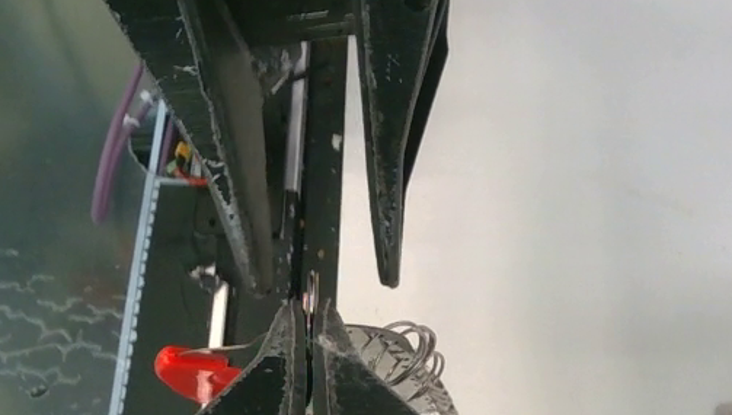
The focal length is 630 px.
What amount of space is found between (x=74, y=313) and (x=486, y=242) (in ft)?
1.071

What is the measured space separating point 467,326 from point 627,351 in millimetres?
114

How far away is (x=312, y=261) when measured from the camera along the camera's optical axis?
1.624 feet

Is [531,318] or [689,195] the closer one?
[531,318]

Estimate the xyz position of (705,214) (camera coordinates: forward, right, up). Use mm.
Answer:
(502, 259, -7)

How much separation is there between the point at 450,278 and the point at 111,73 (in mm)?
354

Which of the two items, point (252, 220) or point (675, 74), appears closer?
point (252, 220)

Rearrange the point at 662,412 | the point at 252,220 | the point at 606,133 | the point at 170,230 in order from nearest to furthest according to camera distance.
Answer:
the point at 252,220 < the point at 662,412 < the point at 170,230 < the point at 606,133

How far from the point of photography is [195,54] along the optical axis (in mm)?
139

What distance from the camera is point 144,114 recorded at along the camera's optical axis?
54.4 cm

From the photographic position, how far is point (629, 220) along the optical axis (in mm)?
501

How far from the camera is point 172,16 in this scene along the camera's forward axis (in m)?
0.133

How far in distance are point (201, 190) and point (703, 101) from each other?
42.0 centimetres

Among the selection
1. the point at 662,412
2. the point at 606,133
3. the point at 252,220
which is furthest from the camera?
the point at 606,133

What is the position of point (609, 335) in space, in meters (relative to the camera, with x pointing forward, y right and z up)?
(0.464, 0.175, -0.094)

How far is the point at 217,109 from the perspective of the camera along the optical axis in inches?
5.83

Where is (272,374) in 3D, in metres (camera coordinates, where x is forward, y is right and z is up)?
(0.096, -0.015, -0.026)

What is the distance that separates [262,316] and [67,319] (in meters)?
0.154

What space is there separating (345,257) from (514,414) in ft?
0.555

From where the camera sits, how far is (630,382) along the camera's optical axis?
45.1 cm

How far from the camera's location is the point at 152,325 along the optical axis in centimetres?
46.7

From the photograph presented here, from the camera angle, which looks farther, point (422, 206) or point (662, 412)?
point (422, 206)

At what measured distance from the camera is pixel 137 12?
0.432 feet
